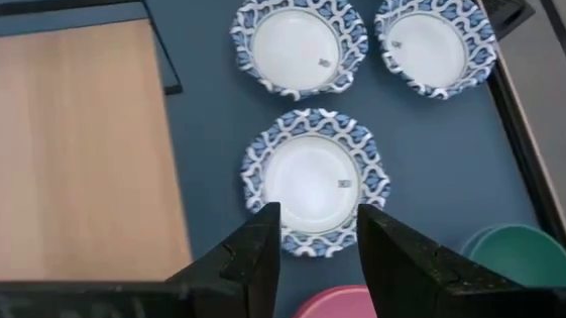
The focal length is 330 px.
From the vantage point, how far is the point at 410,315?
6.8 centimetres

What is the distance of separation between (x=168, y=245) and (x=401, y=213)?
310 mm

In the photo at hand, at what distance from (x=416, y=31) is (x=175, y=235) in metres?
0.475

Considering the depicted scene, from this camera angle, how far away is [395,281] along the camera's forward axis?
0.074 metres

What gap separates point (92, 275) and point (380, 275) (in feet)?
0.817

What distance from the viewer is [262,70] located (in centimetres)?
47.2

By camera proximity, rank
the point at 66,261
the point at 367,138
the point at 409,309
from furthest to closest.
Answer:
the point at 367,138
the point at 66,261
the point at 409,309

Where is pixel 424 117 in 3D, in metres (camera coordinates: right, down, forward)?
(0.213, -0.062, 0.484)

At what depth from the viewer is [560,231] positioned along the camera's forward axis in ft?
1.486

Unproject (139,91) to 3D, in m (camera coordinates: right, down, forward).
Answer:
(-0.127, -0.060, 0.292)

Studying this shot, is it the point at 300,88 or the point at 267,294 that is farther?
the point at 300,88

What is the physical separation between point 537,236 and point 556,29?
6.635 ft

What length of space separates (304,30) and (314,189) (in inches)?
9.57

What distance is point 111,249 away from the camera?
25.8cm

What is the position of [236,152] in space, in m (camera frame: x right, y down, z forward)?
(-0.062, -0.008, 0.440)

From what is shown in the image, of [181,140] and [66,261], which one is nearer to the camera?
[66,261]

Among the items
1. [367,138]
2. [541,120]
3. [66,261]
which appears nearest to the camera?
[66,261]

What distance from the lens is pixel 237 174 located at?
433 millimetres

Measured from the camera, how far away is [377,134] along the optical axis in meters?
0.469

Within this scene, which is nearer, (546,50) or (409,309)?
(409,309)

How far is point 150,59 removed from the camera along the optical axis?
0.301 m

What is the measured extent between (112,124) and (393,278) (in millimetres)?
275

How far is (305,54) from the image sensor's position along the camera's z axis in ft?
1.595
